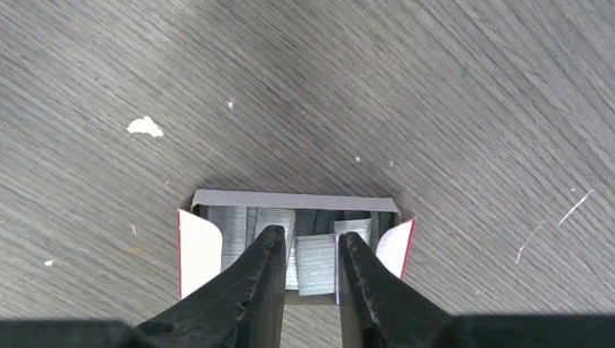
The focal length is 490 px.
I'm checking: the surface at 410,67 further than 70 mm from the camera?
Yes

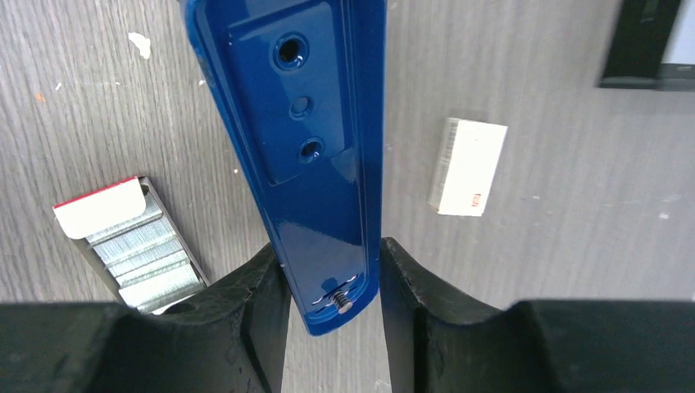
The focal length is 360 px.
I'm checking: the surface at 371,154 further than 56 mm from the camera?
Yes

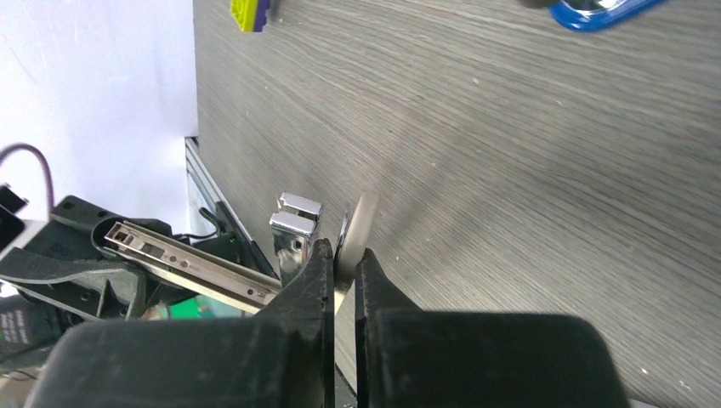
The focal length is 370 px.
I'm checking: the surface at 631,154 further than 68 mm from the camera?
Yes

